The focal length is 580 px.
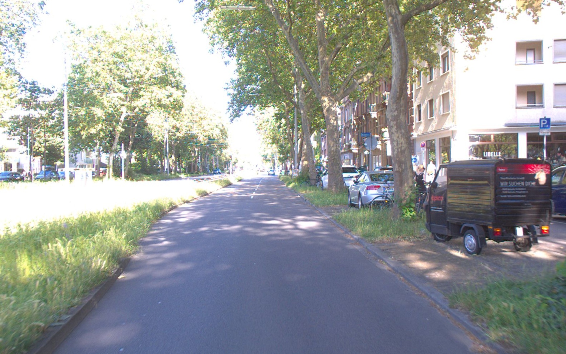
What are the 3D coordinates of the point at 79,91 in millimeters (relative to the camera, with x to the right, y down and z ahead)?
(-21958, -8751, 61794)

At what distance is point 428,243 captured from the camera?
10913mm

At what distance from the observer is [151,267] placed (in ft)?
28.9

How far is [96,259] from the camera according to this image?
7.41m

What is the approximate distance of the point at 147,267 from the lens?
880 centimetres

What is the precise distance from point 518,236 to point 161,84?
214ft

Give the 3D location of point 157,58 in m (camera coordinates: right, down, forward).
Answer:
(-14.46, -12.93, 65.90)

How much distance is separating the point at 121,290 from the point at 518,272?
4739 mm

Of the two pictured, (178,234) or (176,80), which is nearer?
(178,234)

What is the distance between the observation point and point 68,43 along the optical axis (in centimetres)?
6570

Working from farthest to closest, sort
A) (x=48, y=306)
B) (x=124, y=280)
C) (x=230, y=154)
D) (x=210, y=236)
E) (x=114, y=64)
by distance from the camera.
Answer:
(x=230, y=154) > (x=114, y=64) > (x=210, y=236) > (x=124, y=280) > (x=48, y=306)

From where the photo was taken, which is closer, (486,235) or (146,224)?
(486,235)

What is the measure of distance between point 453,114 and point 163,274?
36.9 metres

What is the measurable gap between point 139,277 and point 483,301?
179 inches

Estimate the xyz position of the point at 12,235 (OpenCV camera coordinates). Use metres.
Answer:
(-4.17, 0.86, 8.90)

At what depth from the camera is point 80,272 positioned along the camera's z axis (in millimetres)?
6734

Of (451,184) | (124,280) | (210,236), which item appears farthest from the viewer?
(210,236)

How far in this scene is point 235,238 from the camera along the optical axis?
1254 cm

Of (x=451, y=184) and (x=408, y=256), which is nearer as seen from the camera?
(x=408, y=256)

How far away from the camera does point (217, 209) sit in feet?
71.9

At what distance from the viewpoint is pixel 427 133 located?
46934 mm

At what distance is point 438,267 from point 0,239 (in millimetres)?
7296

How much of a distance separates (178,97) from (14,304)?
2601 inches
